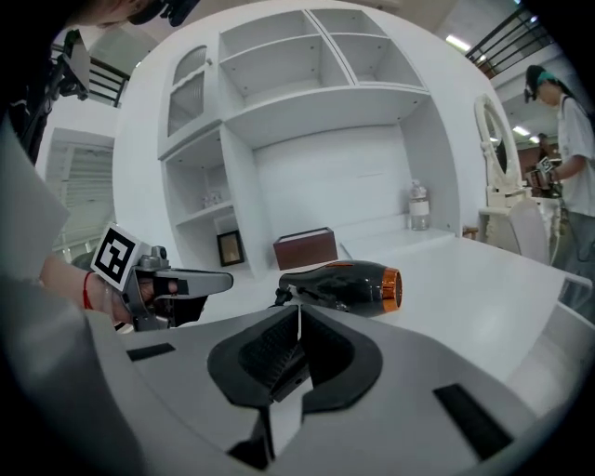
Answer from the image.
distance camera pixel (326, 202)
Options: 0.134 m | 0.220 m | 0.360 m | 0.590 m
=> 0.590 m
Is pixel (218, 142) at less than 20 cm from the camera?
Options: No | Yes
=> No
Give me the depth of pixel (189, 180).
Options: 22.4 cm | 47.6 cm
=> 47.6 cm
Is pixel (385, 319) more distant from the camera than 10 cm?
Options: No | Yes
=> Yes
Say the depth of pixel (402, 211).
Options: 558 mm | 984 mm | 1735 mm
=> 558 mm
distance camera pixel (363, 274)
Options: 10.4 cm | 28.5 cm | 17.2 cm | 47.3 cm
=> 17.2 cm
